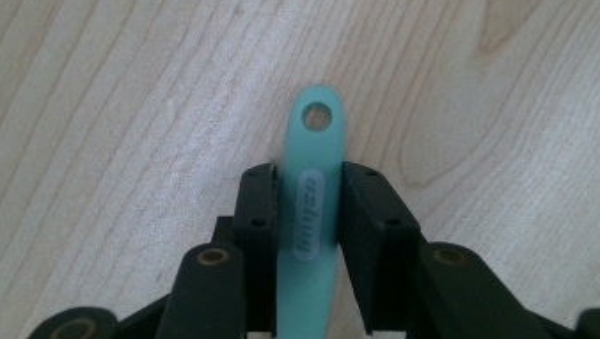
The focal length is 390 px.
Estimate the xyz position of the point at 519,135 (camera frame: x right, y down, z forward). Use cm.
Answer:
(6.2, -0.9, 11.4)

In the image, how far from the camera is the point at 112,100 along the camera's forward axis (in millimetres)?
107

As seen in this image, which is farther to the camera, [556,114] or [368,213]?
[556,114]

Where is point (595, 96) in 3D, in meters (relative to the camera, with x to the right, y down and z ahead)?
(0.082, -0.020, 0.114)

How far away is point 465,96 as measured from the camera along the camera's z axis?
0.367 ft

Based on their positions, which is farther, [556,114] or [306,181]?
[556,114]

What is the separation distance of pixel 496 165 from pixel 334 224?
0.054m

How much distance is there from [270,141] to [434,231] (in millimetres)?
54

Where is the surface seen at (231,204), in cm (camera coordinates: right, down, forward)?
(-2.0, 1.0, 11.1)

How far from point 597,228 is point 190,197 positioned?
0.118m

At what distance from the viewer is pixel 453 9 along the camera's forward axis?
110 millimetres

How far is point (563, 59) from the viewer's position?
0.369ft

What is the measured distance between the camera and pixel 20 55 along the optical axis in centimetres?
10.4

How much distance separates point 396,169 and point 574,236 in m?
0.055

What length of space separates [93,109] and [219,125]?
0.121ft

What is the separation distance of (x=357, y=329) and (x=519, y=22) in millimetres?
98

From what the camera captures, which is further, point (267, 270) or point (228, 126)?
point (228, 126)

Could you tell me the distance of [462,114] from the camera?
11.2 cm

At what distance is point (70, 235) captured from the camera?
0.358 feet

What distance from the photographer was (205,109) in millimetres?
108

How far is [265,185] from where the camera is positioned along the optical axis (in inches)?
3.30
